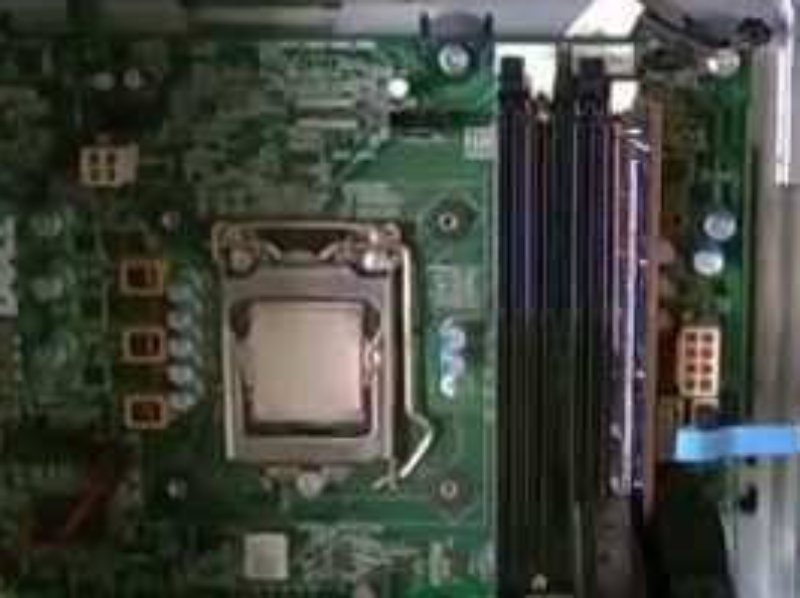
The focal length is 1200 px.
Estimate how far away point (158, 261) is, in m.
0.318
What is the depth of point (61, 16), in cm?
32.2
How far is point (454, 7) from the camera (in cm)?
32.7
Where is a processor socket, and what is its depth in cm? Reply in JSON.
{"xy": [318, 357], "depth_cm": 32.2}
